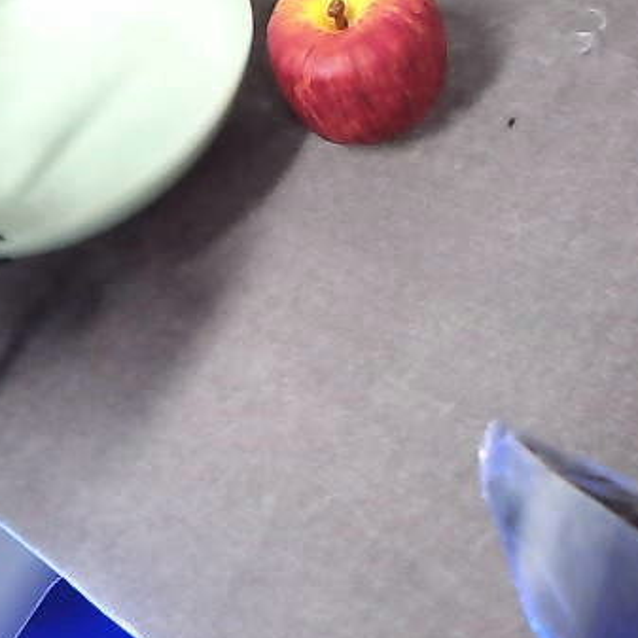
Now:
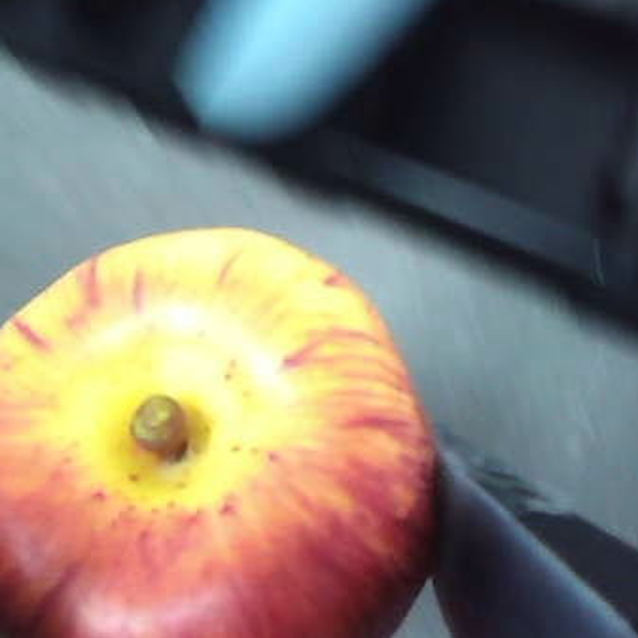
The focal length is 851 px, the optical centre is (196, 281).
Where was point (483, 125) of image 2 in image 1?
out of view
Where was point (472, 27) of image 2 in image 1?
out of view
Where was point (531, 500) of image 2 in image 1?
on the gripper
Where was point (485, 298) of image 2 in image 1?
out of view
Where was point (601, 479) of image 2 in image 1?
out of view
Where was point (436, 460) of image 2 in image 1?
on the gripper
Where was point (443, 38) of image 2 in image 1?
out of view
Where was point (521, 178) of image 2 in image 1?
out of view
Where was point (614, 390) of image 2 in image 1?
out of view
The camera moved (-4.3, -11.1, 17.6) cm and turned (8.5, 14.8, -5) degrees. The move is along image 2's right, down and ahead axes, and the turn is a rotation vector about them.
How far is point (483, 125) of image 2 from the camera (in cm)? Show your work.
In image 1: out of view, so can't triangulate
Estimated depth ≈ 29.1 cm
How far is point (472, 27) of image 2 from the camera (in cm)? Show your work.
In image 1: out of view, so can't triangulate
Estimated depth ≈ 30.9 cm
